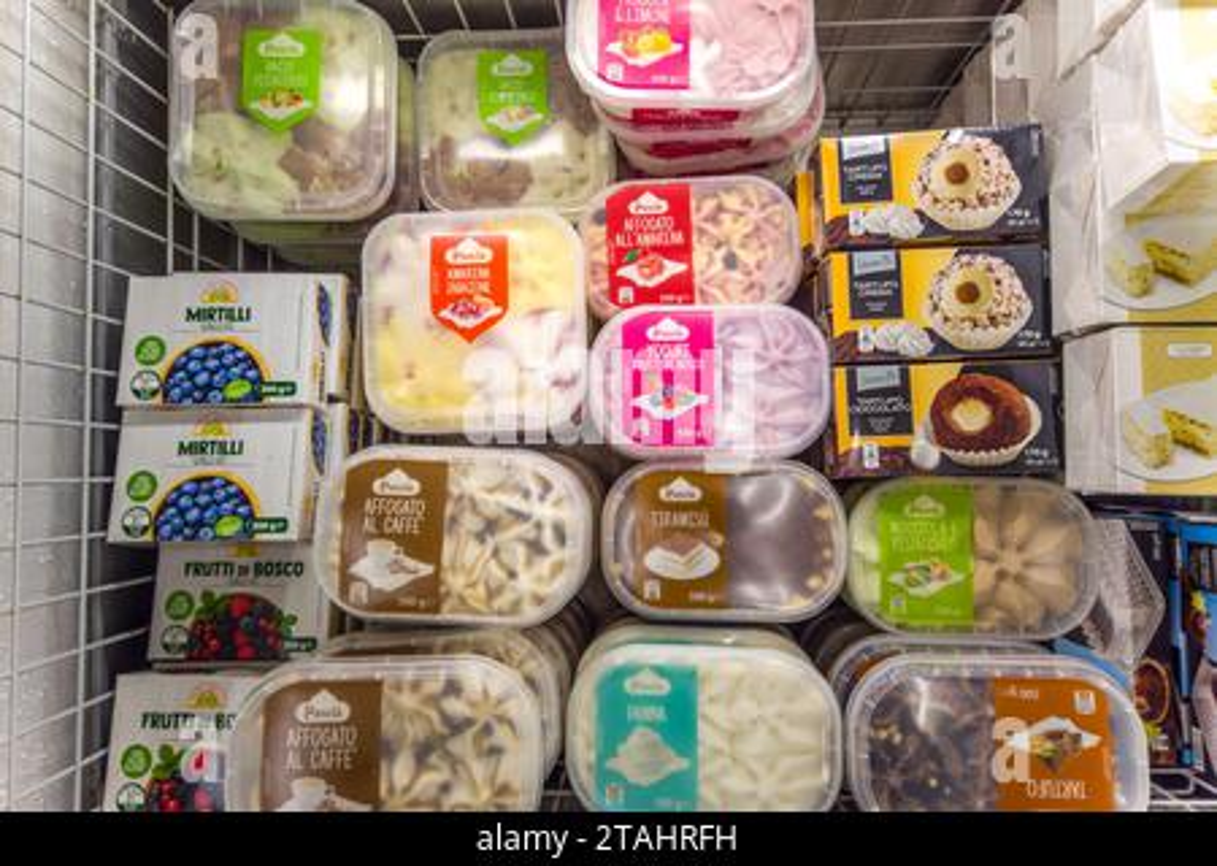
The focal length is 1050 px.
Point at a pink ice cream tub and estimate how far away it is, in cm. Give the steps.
Pixel: (709, 382)
Edges: (590, 380), (828, 382)
Size in pixels = sqrt((828 - 590)**2 + (382 - 380)**2) = 238 px
Physical size ~ 16.3 cm
Depth = focal length * physical size / size in pixels = 1050 * 16.3 / 238 = 71.9 cm
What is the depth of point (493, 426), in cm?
71.8
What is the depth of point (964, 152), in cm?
69.1
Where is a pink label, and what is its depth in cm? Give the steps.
Pixel: (669, 380)
Edges: (669, 312), (669, 445)
Size in pixels = 445 - 312 = 133 px
Physical size ~ 9.1 cm
Depth = focal length * physical size / size in pixels = 1050 * 9.1 / 133 = 71.8 cm
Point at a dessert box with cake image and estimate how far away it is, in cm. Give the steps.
Pixel: (945, 420)
Edges: (828, 426), (1056, 415)
Size in pixels = sqrt((1056 - 828)**2 + (426 - 415)**2) = 228 px
Physical size ~ 14.9 cm
Depth = focal length * physical size / size in pixels = 1050 * 14.9 / 228 = 68.6 cm
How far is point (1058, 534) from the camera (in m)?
0.70
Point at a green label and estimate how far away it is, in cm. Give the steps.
Pixel: (647, 740)
Edges: (645, 810), (650, 667)
Size in pixels = sqrt((650 - 645)**2 + (810 - 667)**2) = 143 px
Physical size ~ 9.0 cm
Depth = focal length * physical size / size in pixels = 1050 * 9.0 / 143 = 66.1 cm
